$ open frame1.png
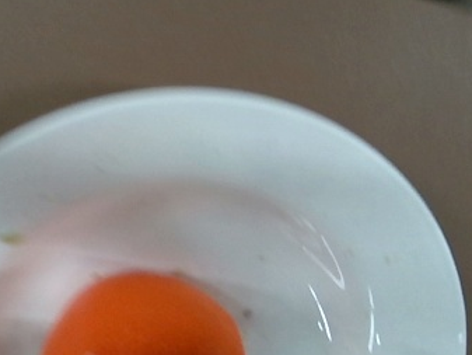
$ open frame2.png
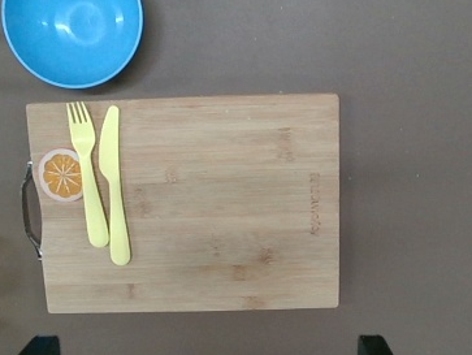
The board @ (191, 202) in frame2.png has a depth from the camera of 54.5 cm.
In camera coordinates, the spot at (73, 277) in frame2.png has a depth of 56.7 cm.
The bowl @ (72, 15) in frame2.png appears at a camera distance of 50.5 cm.
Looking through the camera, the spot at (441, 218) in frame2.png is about 55.4 cm away.
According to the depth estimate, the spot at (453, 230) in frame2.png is 55.7 cm from the camera.
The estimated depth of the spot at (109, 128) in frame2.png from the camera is 52.8 cm.
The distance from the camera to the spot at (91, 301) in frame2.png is 57.2 cm.
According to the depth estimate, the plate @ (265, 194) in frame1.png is 19.6 cm from the camera.
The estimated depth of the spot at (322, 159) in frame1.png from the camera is 19.2 cm.
